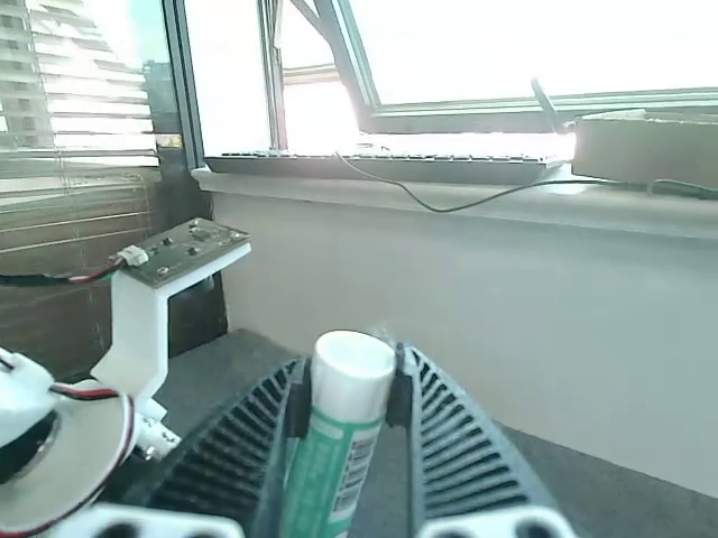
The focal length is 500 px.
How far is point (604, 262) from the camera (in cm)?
43.7
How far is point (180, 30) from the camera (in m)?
0.675
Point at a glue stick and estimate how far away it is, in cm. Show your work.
Location: (331, 450)
Edges: (307, 432), (374, 446)
Size in pixels = √((374 - 307)² + (446 - 432)²) = 68 px
Actual size ≈ 1.8 cm
Depth = focal length · actual size / size in pixels = 500 · 1.8 / 68 = 13.2 cm
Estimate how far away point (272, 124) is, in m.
0.808
